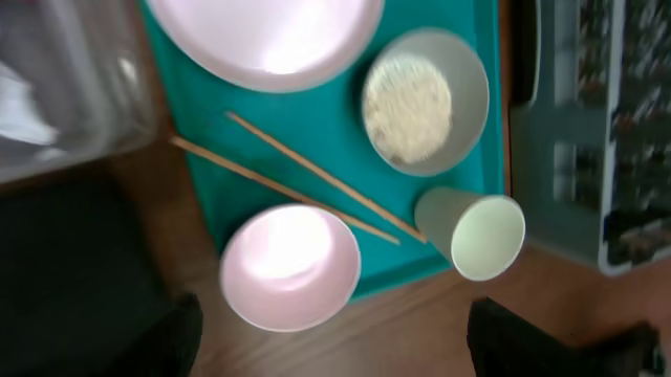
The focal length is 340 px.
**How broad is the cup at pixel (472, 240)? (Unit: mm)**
94 mm.

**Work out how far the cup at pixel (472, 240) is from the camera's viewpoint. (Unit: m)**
0.315 m.

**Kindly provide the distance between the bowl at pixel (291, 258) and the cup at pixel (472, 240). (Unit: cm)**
17.2 cm.

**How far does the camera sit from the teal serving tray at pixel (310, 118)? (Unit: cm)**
31.1 cm.

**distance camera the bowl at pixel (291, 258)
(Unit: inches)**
13.2 in.

